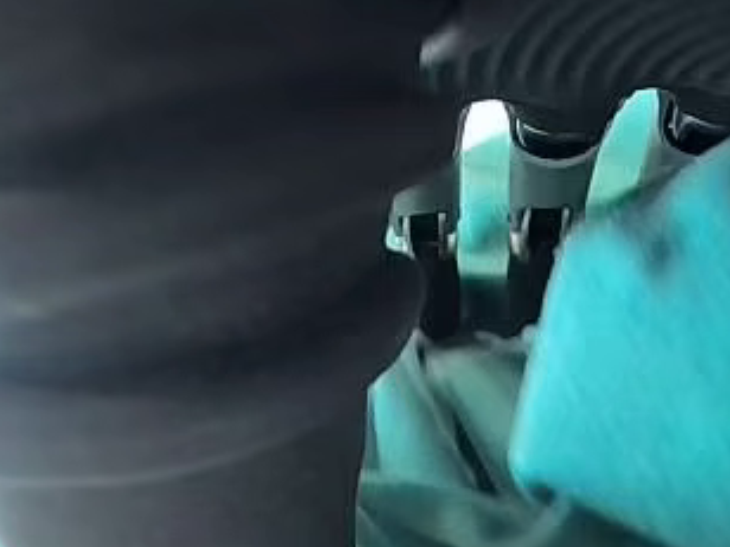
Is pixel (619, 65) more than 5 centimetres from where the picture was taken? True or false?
true
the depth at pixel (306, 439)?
6.1 centimetres
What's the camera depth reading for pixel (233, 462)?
5.8 centimetres
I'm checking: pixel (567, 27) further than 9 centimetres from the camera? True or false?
false
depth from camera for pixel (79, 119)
4.6 centimetres
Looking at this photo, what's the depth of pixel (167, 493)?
5.8 centimetres
